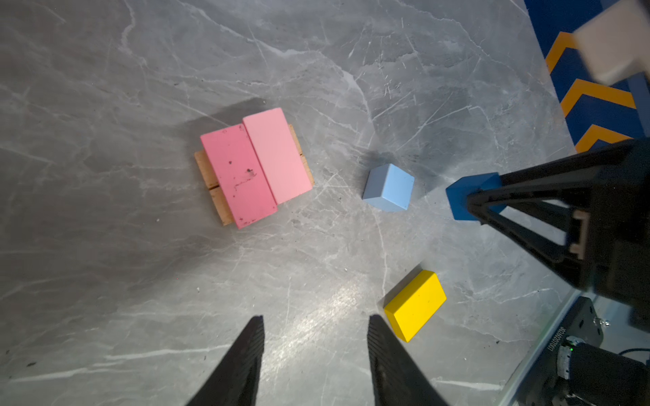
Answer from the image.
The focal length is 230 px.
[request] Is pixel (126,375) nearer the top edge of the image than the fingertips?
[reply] no
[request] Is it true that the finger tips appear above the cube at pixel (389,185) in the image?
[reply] no
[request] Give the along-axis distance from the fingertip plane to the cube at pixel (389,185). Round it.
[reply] approximately 12 cm
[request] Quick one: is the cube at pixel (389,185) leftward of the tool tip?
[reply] no
